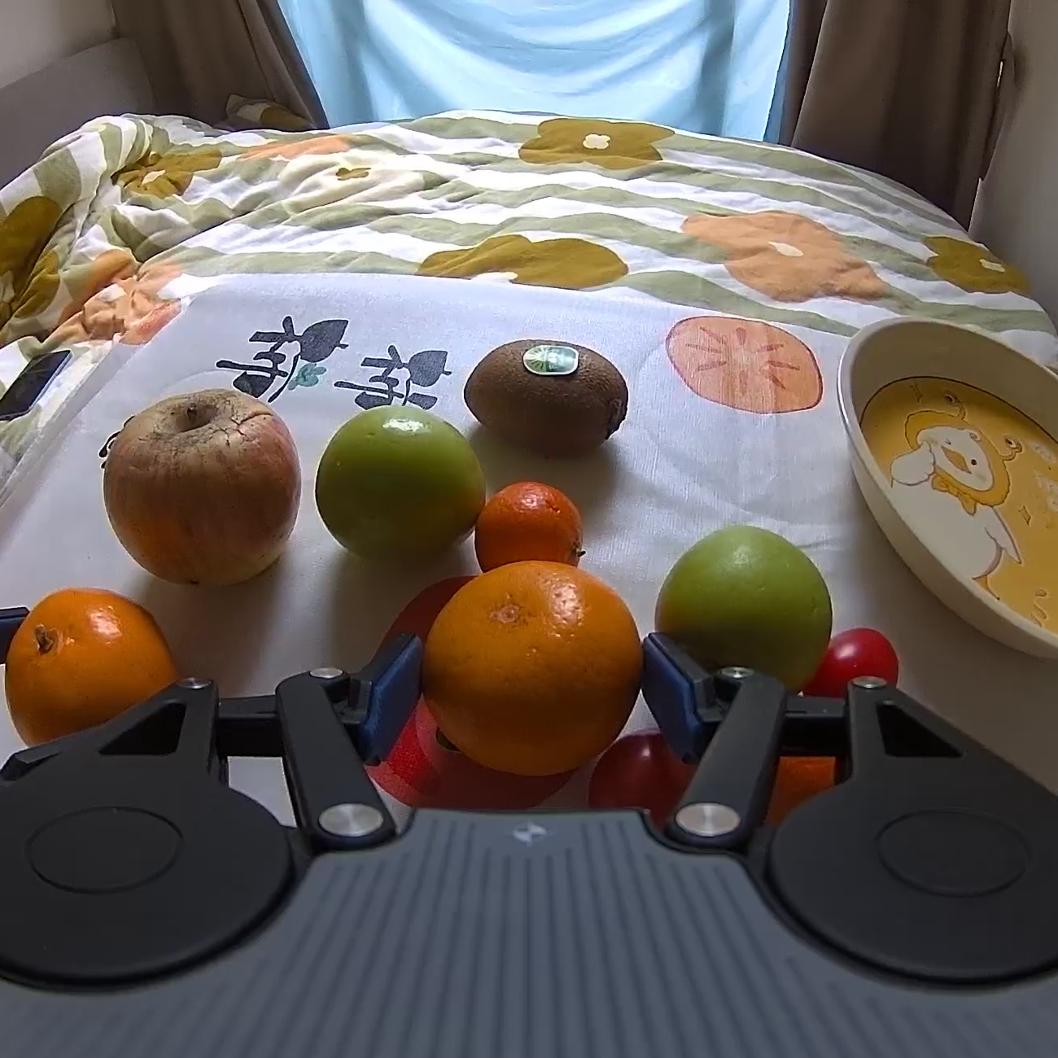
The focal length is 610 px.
Query: In terms of distance to the camera, which is greater: the tomato at [859, 652] or the kiwi at [557, 417]?
Result: The kiwi.
Query: Measure the width of the kiwi at [557, 417] from the image. Roughly is fine.
Result: 6cm.
Query: how wide the tangerine at [534, 652] is? Roughly is fine.
Result: 5cm.
Query: The green fruit at [746, 601] or the tangerine at [534, 652], farther from camera?
Result: The green fruit.
